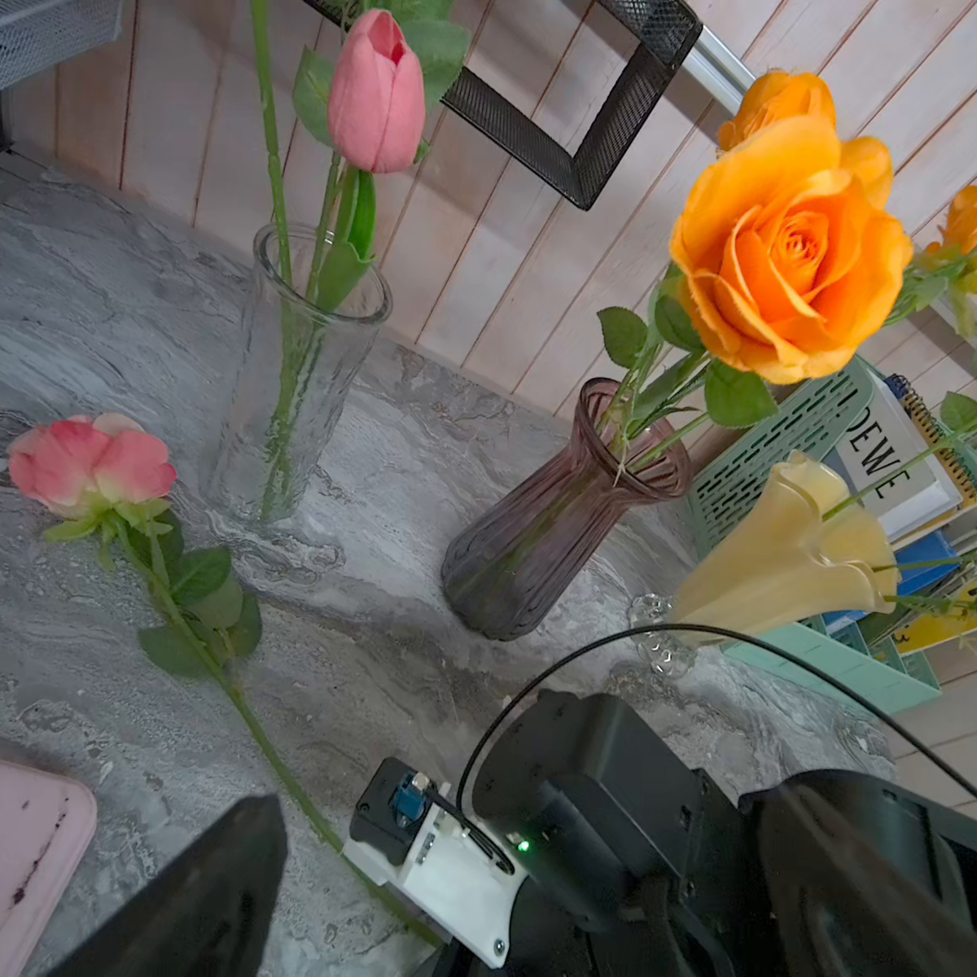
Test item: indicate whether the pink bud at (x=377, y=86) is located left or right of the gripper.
Relative to the end effector, the pink bud at (x=377, y=86) falls on the left.
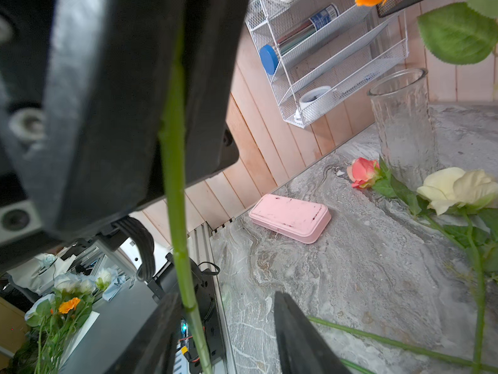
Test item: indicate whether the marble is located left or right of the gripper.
Relative to the end effector, the marble falls on the right.
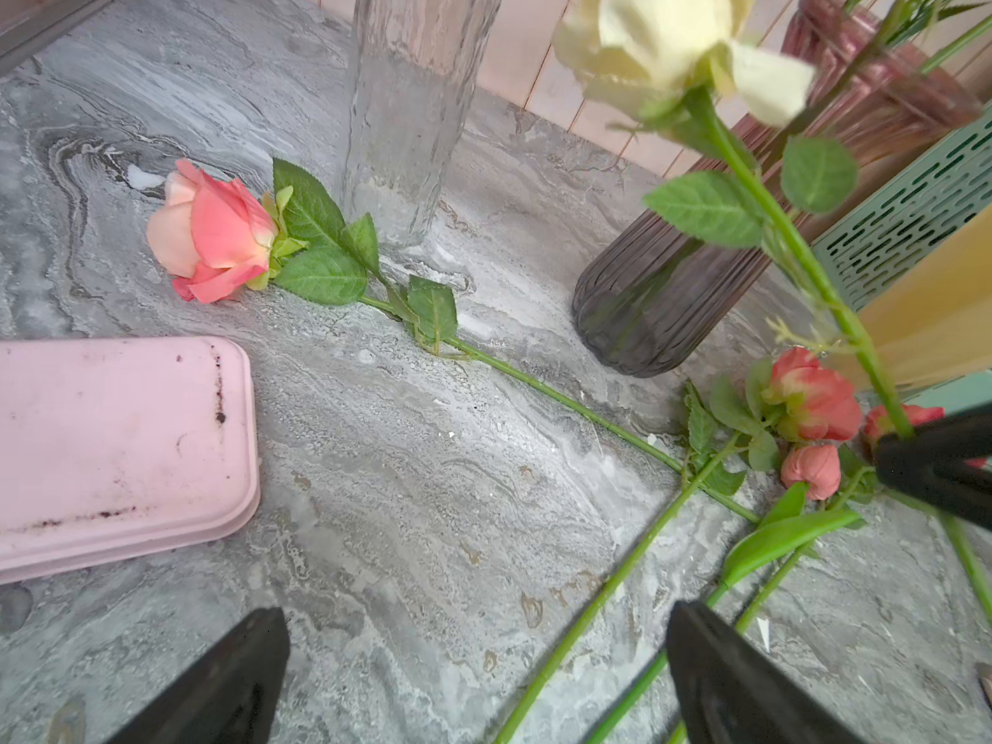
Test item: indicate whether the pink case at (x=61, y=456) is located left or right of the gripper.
Relative to the end effector, the pink case falls on the left.
